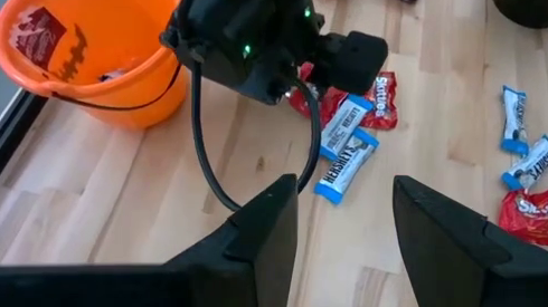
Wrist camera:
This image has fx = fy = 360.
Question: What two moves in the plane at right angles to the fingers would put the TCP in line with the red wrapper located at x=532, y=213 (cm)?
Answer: 22.7 centimeters to the right, then 16.7 centimeters down.

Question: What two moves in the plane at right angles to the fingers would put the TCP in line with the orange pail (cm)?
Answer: 27.1 centimeters to the left, then 3.0 centimeters up.

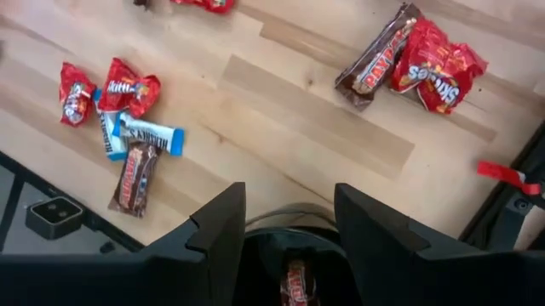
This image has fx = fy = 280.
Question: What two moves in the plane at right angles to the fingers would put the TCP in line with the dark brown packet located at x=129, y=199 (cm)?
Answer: 18.5 centimeters to the left, then 12.1 centimeters down.

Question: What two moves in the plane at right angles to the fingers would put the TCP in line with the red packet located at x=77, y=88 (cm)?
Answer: 25.5 centimeters to the left, then 0.7 centimeters up.

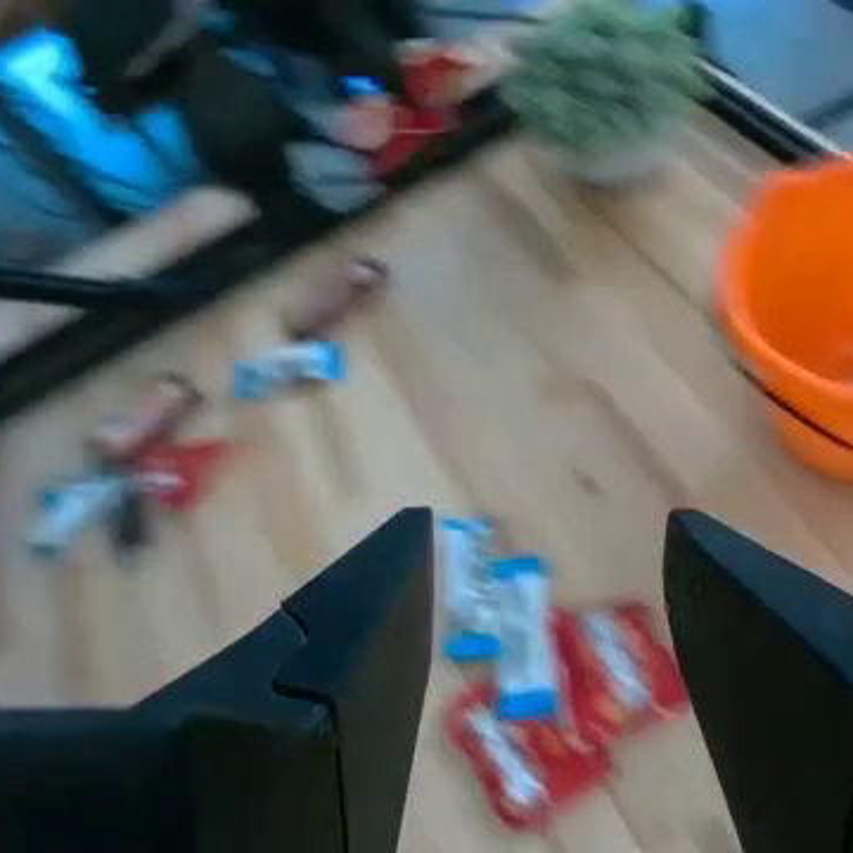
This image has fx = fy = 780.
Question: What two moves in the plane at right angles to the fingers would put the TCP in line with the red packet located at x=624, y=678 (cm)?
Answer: 5.9 centimeters to the right, then 22.3 centimeters down.

